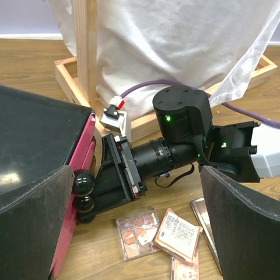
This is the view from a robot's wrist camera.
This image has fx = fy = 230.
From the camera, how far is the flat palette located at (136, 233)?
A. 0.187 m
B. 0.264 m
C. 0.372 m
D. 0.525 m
C
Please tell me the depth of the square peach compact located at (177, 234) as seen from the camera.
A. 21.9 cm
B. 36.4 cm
B
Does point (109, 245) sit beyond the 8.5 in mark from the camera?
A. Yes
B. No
A
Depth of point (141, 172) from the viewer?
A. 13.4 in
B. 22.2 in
A
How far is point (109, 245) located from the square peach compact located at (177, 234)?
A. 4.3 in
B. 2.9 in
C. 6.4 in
A
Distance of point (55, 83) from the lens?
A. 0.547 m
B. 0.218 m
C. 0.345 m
A
